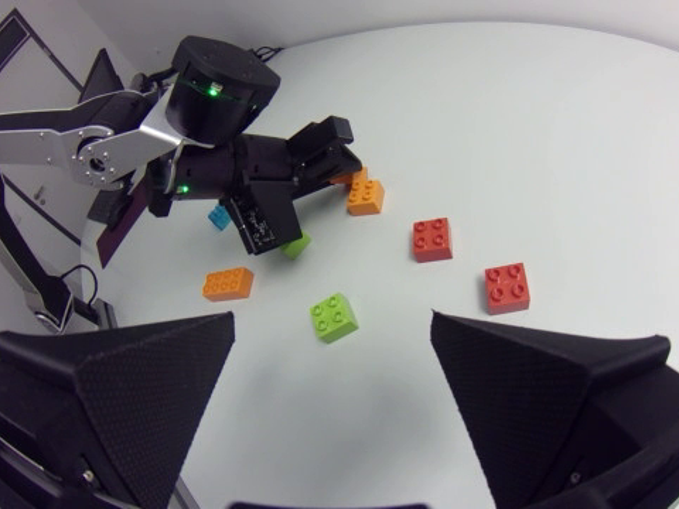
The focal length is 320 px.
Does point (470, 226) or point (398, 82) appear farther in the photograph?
point (398, 82)

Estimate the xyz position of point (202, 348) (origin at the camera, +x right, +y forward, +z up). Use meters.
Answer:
(-0.041, 0.088, -0.029)

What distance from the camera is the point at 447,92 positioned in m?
0.39

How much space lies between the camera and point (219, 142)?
19.8 centimetres

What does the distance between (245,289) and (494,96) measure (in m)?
0.39

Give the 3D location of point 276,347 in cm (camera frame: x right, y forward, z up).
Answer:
(-6.1, 30.1, -9.0)

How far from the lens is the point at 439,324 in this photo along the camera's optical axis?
0.358ft

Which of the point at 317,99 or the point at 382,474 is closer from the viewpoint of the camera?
the point at 382,474

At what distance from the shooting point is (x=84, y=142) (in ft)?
0.54

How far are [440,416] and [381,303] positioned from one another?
0.362 feet

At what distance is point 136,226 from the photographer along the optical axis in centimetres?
66.7

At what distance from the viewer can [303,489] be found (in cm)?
21.0

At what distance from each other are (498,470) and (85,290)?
3.106ft

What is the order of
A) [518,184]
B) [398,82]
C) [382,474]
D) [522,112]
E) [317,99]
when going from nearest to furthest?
[382,474] → [518,184] → [522,112] → [398,82] → [317,99]

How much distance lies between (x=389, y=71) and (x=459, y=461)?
560 mm

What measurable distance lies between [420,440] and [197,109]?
26.8 cm

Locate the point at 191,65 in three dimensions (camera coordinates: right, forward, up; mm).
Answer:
(-90, 156, 114)

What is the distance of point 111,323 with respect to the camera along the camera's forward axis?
459 millimetres

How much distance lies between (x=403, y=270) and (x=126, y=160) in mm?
241

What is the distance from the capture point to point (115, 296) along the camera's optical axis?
1.777 feet

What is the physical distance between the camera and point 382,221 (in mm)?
323

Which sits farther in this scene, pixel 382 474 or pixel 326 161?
pixel 326 161

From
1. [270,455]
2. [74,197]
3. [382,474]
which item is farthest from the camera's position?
[74,197]
